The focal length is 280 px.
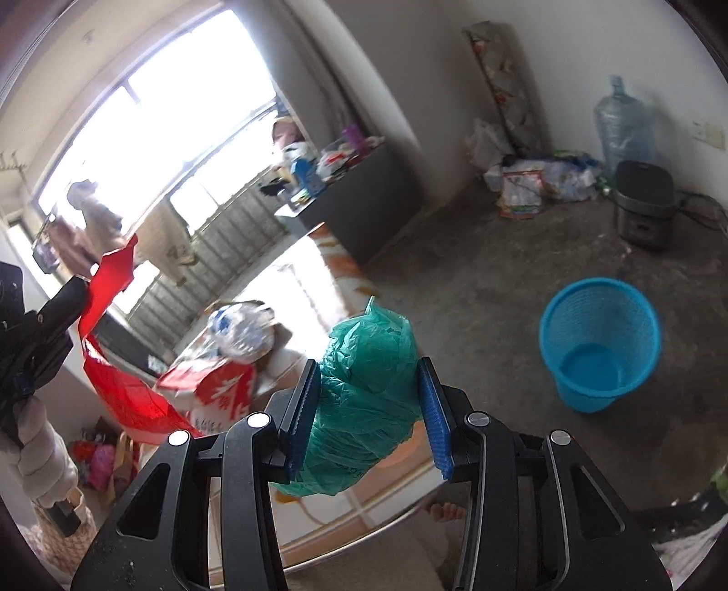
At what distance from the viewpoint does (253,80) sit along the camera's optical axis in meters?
1.754

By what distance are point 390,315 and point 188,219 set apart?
8.191ft

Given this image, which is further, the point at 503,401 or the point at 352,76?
the point at 352,76

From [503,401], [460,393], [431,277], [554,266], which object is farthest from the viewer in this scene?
[431,277]

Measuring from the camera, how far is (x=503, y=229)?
95.4 cm

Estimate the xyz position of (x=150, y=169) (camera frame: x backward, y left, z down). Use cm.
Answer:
(-165.0, 193.1, -112.4)

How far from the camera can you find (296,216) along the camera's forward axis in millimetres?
1059

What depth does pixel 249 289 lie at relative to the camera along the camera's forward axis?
0.576 metres

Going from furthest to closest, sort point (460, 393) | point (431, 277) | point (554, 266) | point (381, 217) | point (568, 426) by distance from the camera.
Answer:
point (381, 217)
point (431, 277)
point (554, 266)
point (568, 426)
point (460, 393)

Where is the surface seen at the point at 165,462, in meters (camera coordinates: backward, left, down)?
(-0.049, 0.055, 0.043)

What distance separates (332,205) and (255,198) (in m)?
1.400

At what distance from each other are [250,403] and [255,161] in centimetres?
227.1

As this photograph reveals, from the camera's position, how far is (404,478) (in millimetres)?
168

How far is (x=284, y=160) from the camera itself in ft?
4.683

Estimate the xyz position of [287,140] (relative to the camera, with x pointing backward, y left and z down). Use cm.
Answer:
(-140.7, 50.6, -93.8)

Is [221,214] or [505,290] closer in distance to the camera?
[505,290]

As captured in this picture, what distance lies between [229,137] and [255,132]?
23.2cm

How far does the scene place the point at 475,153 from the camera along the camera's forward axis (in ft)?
3.682

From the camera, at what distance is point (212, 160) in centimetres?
182.3

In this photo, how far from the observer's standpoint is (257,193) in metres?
2.120

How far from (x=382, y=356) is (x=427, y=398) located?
0.96 inches

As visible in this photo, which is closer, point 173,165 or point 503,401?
point 503,401

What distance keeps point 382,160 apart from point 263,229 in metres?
1.498
